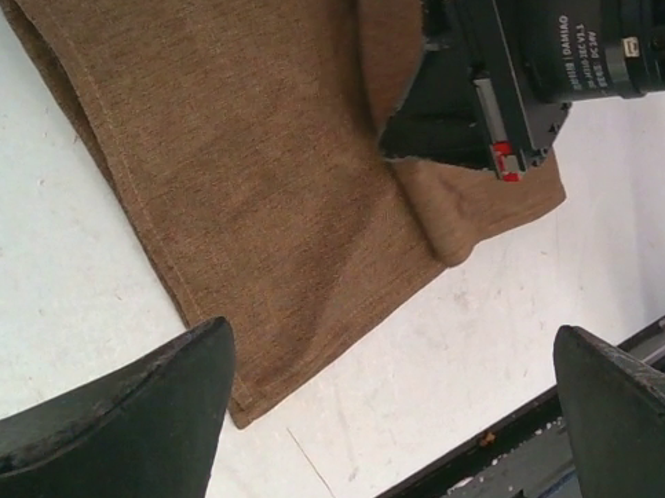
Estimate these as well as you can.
How far is the cloth at x=189, y=33 displaced sideways from the gripper fingers?
A) 95 mm to the left B) 95 mm to the right
A

Work out how far the cloth at x=189, y=33 is from the camera's viewpoint.
A) 174 mm B) 275 mm
B

